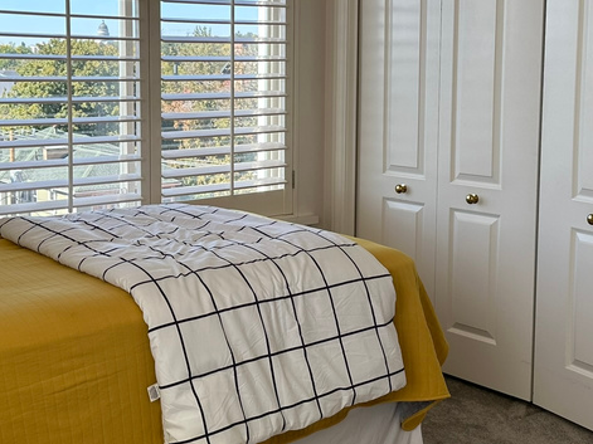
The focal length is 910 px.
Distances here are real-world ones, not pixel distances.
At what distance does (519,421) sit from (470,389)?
0.33m

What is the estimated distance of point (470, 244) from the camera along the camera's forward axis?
3403 mm

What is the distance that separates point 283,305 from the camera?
2.16 meters

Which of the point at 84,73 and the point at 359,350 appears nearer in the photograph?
the point at 359,350

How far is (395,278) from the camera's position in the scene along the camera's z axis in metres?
2.46

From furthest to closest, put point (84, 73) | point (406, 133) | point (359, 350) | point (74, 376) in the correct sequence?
1. point (406, 133)
2. point (84, 73)
3. point (359, 350)
4. point (74, 376)

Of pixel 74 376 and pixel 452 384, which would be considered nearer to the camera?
pixel 74 376

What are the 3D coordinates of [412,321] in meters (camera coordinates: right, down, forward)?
(0.31, 0.27, 2.48)

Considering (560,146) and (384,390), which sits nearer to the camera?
(384,390)

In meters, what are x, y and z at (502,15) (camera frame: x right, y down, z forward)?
(0.72, -0.73, 3.16)

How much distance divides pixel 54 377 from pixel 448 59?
81.6 inches

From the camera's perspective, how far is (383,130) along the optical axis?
3.62 meters

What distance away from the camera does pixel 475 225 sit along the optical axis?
3.38m

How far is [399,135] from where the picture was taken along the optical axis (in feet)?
11.7

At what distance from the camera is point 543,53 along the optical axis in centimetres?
307

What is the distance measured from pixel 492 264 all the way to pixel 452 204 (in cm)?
27

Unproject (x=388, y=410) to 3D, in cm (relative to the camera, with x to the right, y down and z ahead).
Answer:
(25, 52, 257)

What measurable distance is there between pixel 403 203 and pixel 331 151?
0.41 metres

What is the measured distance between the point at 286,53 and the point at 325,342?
1707 millimetres

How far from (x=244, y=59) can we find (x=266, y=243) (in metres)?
1.35

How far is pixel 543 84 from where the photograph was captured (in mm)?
3085

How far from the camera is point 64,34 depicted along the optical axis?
2.93m

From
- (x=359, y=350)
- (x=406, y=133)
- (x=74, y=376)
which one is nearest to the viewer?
(x=74, y=376)
